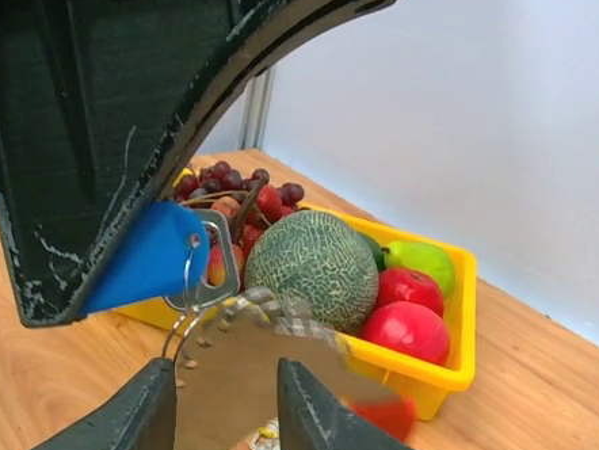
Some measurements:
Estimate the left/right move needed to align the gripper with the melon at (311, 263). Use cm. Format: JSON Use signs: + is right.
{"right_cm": 7}

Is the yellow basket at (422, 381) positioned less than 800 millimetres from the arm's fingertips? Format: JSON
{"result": true}

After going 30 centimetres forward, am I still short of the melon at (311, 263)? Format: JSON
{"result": false}

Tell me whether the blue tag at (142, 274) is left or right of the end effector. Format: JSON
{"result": "left"}

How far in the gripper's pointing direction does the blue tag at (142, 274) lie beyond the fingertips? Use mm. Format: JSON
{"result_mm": 13}

